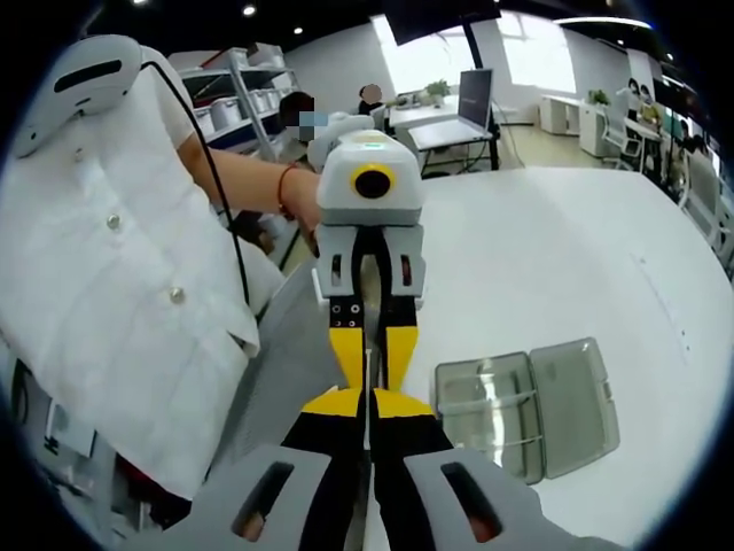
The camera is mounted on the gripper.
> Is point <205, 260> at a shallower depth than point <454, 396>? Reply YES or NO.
YES
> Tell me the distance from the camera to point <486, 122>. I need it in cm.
The range from the camera to point <486, 122> is 59.4 cm.
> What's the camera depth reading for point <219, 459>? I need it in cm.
Point <219, 459> lies at roughly 15.1 cm from the camera.
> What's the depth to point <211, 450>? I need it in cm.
By my estimate, point <211, 450> is 14.1 cm from the camera.
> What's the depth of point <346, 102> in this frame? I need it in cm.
The camera sees point <346, 102> at a depth of 366.6 cm.
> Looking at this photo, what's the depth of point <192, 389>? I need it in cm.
Measured from the camera, point <192, 389> is 13.8 cm away.
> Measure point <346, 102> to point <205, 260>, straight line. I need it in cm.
The straight-line distance between point <346, 102> and point <205, 260> is 482.8 cm.
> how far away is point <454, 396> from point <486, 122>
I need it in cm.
Taking depth into account, point <486, 122> and point <454, 396> are 78.6 cm apart.
